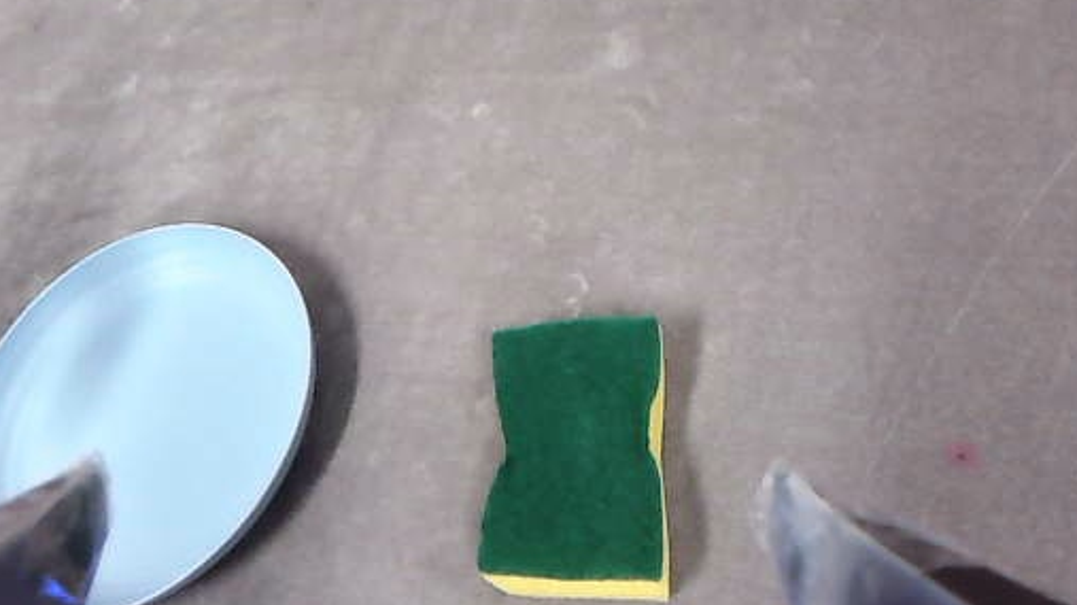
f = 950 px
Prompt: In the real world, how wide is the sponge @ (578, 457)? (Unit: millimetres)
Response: around 60 millimetres

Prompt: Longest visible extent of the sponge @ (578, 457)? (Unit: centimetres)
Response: around 10.3 centimetres

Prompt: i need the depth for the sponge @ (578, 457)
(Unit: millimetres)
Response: around 347 millimetres

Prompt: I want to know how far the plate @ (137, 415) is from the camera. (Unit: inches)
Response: around 18.3 inches

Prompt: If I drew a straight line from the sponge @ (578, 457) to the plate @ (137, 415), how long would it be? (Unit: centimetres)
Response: around 23.1 centimetres

